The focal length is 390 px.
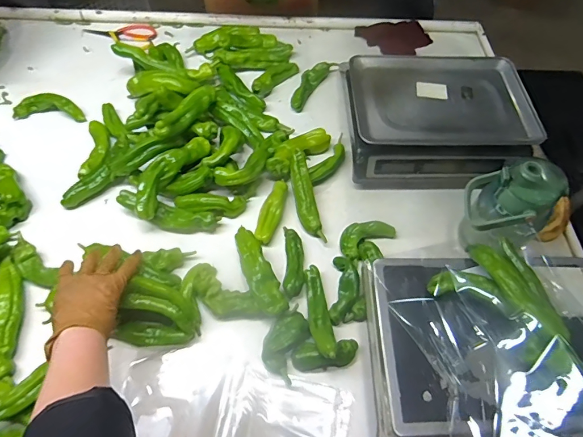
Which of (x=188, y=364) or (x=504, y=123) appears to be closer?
(x=188, y=364)

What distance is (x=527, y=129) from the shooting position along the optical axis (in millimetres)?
691

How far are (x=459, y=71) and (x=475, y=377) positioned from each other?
1.910 feet

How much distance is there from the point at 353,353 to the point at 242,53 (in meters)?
0.682

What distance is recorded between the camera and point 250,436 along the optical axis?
0.540 meters

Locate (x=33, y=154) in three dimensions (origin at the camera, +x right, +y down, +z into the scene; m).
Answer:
(-0.501, -0.124, 0.790)

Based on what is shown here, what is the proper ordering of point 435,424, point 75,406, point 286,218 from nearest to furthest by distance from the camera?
1. point 75,406
2. point 435,424
3. point 286,218

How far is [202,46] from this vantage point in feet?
3.095

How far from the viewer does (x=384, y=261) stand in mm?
563

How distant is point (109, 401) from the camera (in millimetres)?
344

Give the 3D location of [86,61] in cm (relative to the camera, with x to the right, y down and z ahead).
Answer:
(-47.2, -36.3, 93.0)

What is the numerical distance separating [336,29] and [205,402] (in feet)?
2.991

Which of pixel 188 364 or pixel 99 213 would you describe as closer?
pixel 188 364

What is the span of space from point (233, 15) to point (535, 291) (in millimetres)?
920

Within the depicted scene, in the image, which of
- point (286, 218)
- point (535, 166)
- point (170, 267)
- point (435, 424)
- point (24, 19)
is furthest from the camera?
point (24, 19)

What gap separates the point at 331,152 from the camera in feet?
2.630

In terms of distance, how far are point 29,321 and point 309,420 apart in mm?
450

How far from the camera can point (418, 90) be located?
29.82 inches

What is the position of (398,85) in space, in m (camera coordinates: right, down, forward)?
(0.211, -0.262, 0.765)

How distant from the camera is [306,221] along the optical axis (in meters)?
0.700

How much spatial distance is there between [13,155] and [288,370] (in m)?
0.663

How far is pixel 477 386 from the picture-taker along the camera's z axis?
48.1 centimetres

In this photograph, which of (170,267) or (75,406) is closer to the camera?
(75,406)
